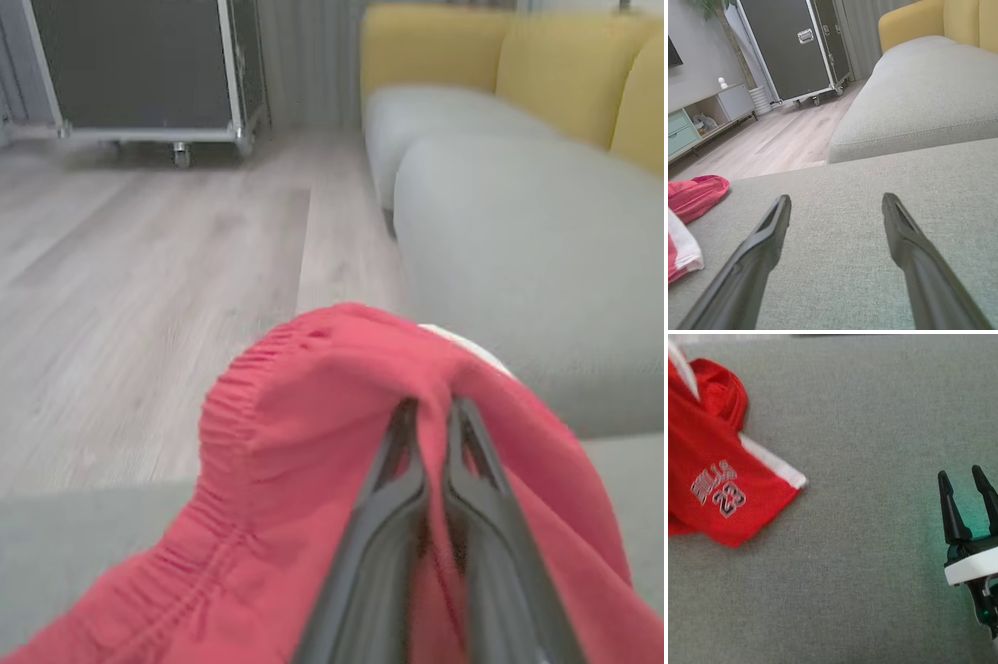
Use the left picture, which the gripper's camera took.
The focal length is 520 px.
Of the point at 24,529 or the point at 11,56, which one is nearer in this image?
the point at 24,529

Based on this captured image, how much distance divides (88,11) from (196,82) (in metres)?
0.415

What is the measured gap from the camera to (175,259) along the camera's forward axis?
1.562 m

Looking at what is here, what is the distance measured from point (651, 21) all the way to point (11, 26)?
2.985m

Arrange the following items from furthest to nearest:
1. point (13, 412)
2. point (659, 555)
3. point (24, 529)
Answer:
point (13, 412) → point (24, 529) → point (659, 555)

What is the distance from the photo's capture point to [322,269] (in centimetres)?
147.7

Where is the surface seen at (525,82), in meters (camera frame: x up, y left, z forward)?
(0.975, -0.748, 1.965)

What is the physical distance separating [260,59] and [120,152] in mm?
919

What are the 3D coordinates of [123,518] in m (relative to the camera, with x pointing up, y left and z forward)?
(-0.107, 0.116, 0.310)

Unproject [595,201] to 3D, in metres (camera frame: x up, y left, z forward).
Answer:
(0.223, -0.441, 0.819)

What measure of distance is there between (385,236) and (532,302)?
1.154 metres

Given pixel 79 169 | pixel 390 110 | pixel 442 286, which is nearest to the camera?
pixel 442 286

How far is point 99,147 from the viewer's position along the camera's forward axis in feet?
9.176

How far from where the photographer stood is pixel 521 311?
551mm

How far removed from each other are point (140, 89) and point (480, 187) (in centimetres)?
179.2

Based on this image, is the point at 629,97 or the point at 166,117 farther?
the point at 166,117

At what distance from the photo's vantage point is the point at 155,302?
1.338 meters

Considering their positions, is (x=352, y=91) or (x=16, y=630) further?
(x=352, y=91)

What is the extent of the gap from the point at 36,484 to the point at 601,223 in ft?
3.052

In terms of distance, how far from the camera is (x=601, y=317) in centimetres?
50.6

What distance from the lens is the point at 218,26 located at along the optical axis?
2.120 m

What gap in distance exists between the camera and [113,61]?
219.3cm

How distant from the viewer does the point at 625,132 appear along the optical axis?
128.1 cm
